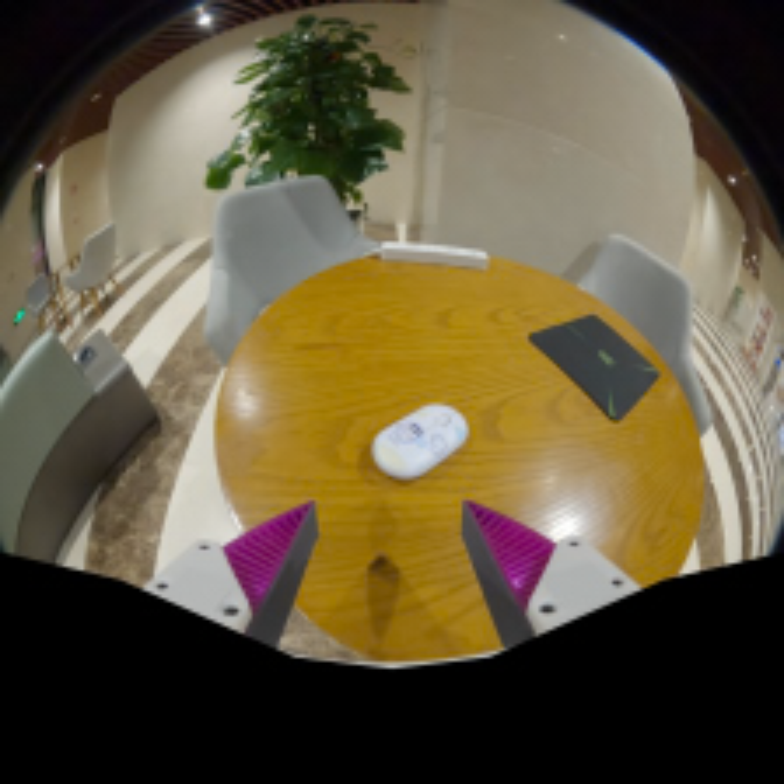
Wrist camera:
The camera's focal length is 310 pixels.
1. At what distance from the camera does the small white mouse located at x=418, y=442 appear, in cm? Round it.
28 centimeters
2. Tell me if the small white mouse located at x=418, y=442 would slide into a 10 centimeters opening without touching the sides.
yes
